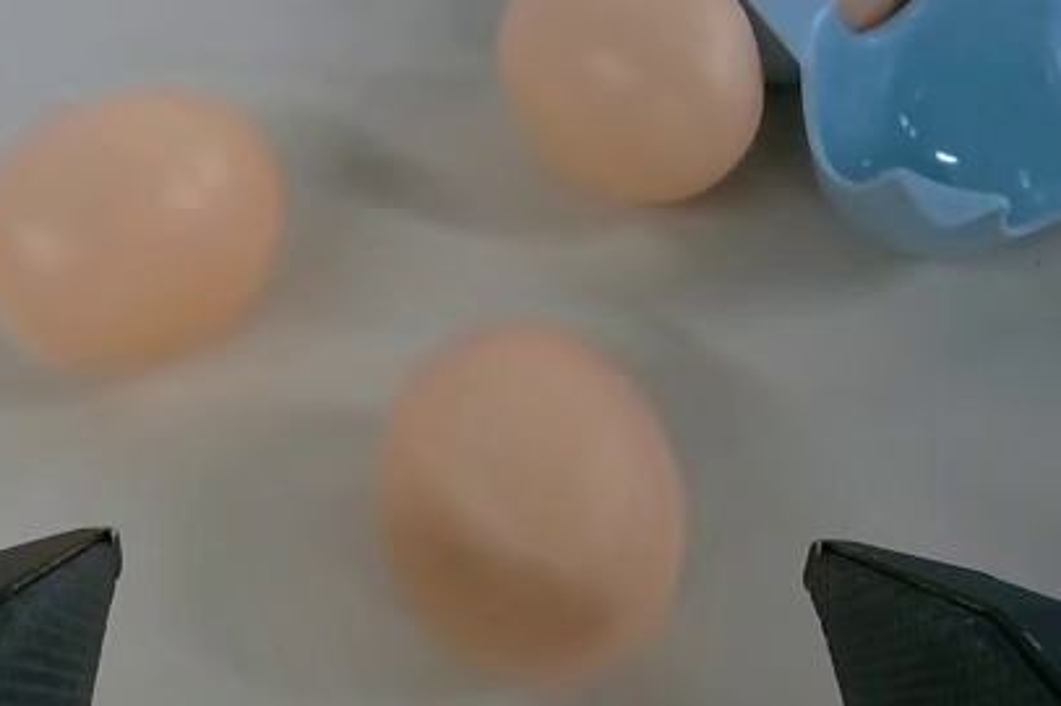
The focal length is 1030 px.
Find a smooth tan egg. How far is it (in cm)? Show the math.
Position in the image: (629, 50)
Edge pixels: (522, 125), (743, 14)
Size in the image = √((743 − 522)² + (125 − 14)²) = 247 px
Real size ≈ 3.8 cm
Depth = focal length × real size / size in the image = 1030 × 3.8 / 247 = 15.8 cm
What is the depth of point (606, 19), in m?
0.157
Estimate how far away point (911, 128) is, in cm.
17.8
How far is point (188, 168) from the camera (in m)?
0.147
